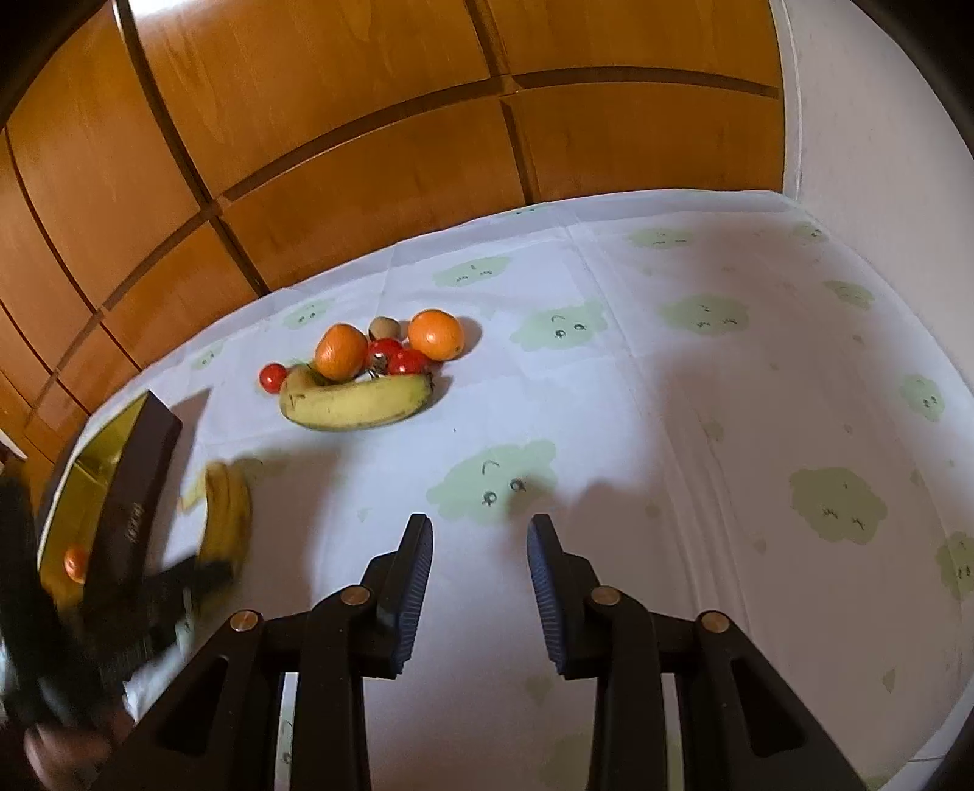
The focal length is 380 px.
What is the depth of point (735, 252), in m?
0.256
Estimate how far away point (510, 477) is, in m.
0.185
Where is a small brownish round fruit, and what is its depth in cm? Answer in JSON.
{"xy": [383, 328], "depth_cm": 26.8}
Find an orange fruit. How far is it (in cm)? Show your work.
Position in the image: (434, 330)
Edges: (425, 354), (450, 315)
Apparent span = √((450 − 425)² + (354 − 315)²) = 46 px
Real span ≈ 3.1 cm
Distance from the camera = focal length × real span / apparent span = 380 × 3.1 / 46 = 25.6 cm
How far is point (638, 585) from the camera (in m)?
0.136
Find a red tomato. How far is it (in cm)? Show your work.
Position in the image: (407, 361)
Edges: (389, 361), (430, 361)
Apparent span = 430 − 389 = 41 px
Real span ≈ 2.7 cm
Distance from the camera = focal length × real span / apparent span = 380 × 2.7 / 41 = 25.0 cm
